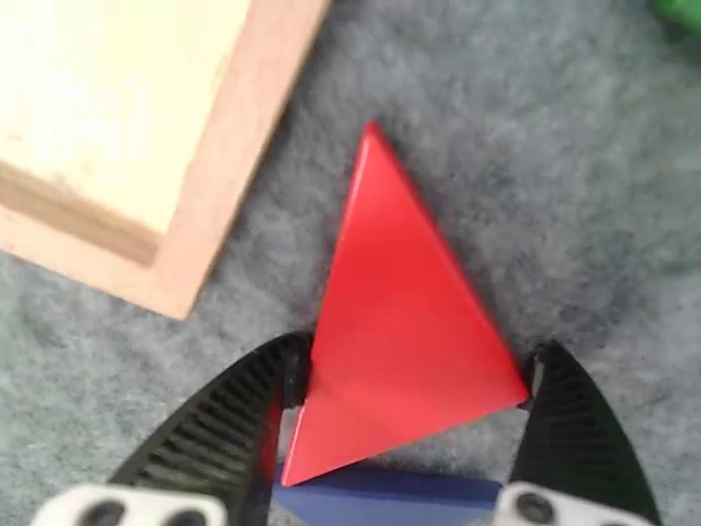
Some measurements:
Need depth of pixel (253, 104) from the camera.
8.4 cm
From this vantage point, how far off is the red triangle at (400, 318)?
10.4 cm
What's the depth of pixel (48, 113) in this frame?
8.9 cm
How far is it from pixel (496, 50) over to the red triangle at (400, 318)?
5.3 cm
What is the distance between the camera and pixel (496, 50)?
8.4 cm
